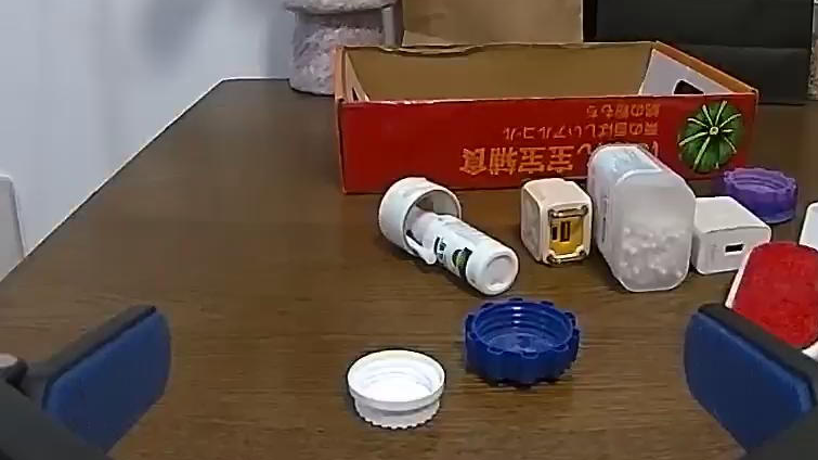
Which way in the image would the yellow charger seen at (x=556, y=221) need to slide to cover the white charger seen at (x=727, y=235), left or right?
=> right
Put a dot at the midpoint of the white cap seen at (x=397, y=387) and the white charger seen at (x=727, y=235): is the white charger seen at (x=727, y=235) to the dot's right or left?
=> right
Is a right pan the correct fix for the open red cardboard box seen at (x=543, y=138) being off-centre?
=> yes
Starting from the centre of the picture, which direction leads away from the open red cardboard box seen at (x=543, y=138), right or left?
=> left
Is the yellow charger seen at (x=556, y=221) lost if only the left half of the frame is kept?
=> yes
